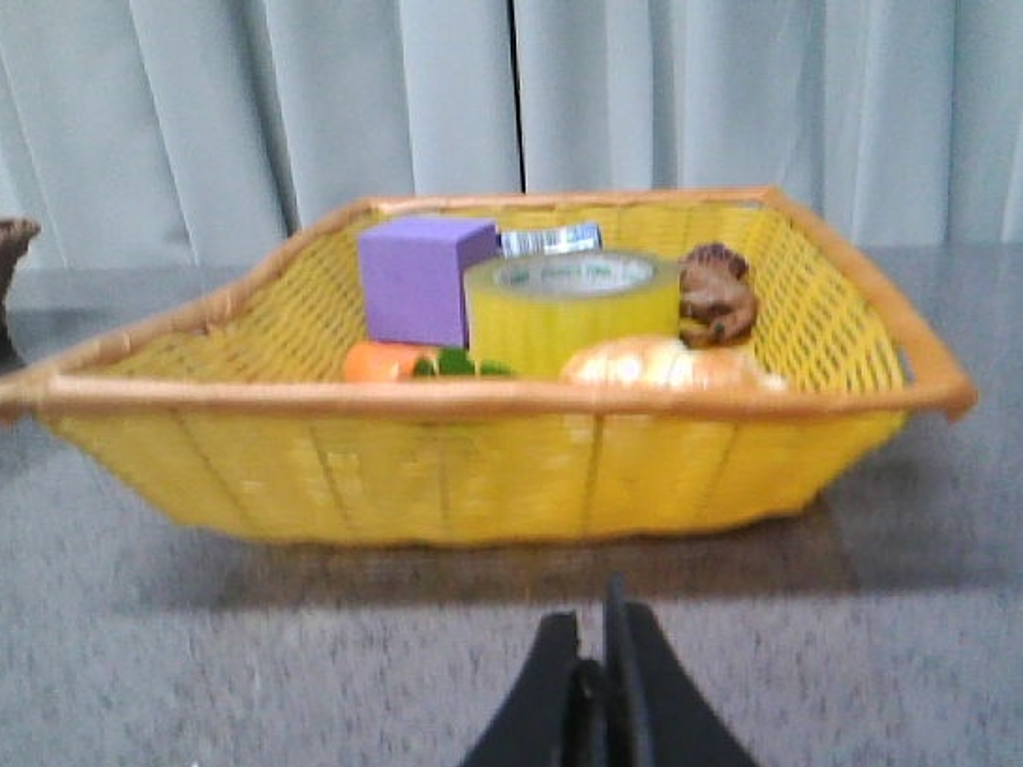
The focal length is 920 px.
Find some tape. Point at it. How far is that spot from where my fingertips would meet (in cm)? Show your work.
Where the fingertips would meet: pixel (605, 681), depth ≈ 11.7 cm
Tape: pixel (535, 308), depth ≈ 42.8 cm
Forward = object depth − fingertip depth = 42.8 − 11.7 = 31.1 cm
Right of the fingertips ≈ -2.4 cm
Down from the fingertips ≈ -8.8 cm
Distance = √(forward² + right² + down²) = √(31.1² + (-2.4)² + (-8.8)²) = 32.4 cm
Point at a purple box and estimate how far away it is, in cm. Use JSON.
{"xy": [413, 257], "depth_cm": 50.5}
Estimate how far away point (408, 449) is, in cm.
27.5
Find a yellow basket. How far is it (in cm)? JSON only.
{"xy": [214, 404], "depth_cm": 26.4}
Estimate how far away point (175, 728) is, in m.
0.26
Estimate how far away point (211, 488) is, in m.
0.29
